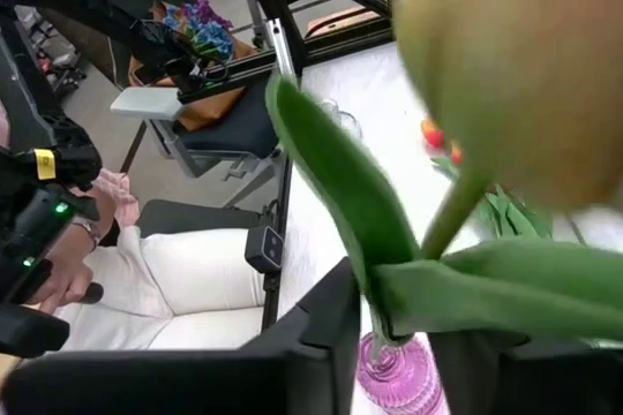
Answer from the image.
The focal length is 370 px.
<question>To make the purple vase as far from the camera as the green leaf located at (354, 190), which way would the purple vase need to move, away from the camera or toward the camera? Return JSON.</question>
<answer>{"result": "toward the camera"}</answer>
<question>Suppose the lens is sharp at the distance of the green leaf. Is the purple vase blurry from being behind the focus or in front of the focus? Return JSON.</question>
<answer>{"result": "behind the focus"}</answer>
